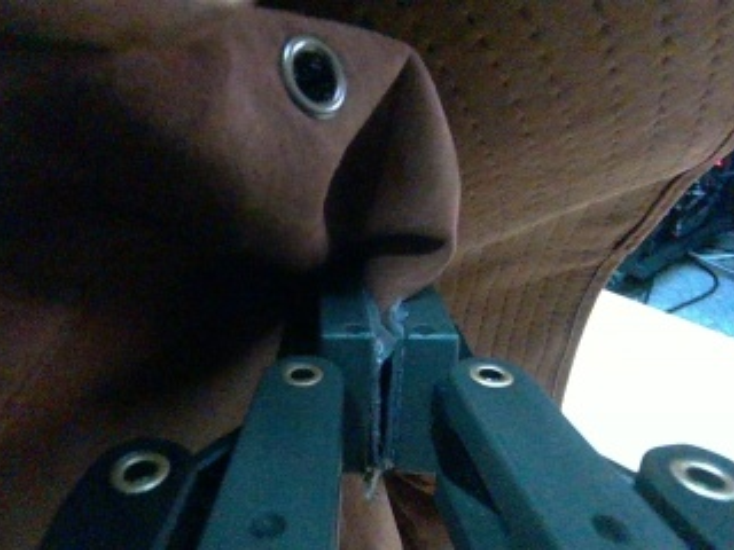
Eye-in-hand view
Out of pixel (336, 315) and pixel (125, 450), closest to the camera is pixel (125, 450).
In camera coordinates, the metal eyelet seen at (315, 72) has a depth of 3.0 in.
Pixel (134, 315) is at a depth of 3.5 in.
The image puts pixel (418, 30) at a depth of 3.5 in.
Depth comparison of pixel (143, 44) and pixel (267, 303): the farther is pixel (267, 303).
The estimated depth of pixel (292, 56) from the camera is 2.9 in.
